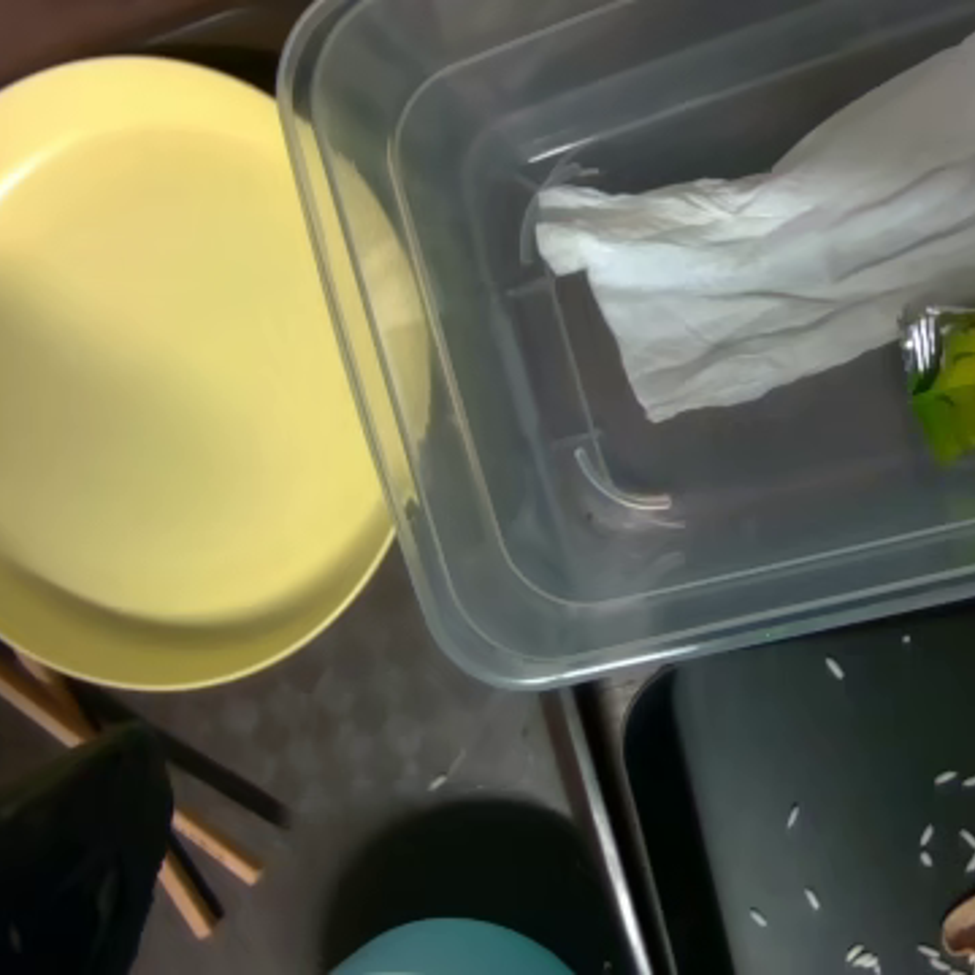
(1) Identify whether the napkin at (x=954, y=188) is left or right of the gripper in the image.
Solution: I'd say right.
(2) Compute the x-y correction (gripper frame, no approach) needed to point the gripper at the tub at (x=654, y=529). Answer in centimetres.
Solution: In the gripper frame, pointing the fingers straight at the tub at (x=654, y=529) calls for a shift of 1.7 cm to the right and 4.6 cm down.
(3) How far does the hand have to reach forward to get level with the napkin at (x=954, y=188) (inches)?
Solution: Looks like 6.2 in.
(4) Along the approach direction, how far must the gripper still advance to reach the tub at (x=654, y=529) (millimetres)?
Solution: 154 mm in the pointing direction.
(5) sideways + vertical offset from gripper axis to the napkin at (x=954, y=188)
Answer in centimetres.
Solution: The gripper should go 8.9 cm to the right and 4.8 cm up.
